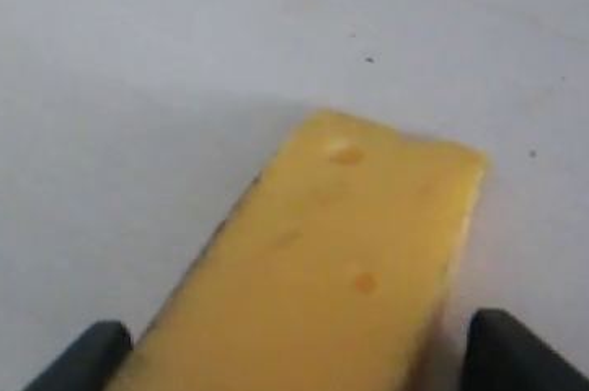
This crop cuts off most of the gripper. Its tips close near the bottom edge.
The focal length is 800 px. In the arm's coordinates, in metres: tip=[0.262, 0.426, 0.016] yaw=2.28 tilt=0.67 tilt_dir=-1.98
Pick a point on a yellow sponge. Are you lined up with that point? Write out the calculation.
Yellow sponge: pixel (305, 326)
Going straight down, the gripper lands at: (296, 374)
Gap right in the image: about 0.007 m
Gap up in the image: about 0.006 m
Image right, in the arm's axes = (cos(yaw), sin(yaw)) = (cos(2.28), sin(2.28)) = (-0.651, 0.759)
Image up, in the arm's axes = (-sin(yaw), cos(yaw)) = (-0.759, -0.651)
Move = gap right * image right + gap up * image up = 0.007 * (-0.651, 0.759) + 0.006 * (-0.759, -0.651) = (-0.009, 0.001) m
Goal = tip + move = (0.262, 0.426) + (-0.009, 0.001) = (0.253, 0.427) m
Length of the move = sqrt((-0.009)^2 + 0.001^2) = 0.009 m
Lined up (within 0.02 m)? 0.009 < 0.02, so yes
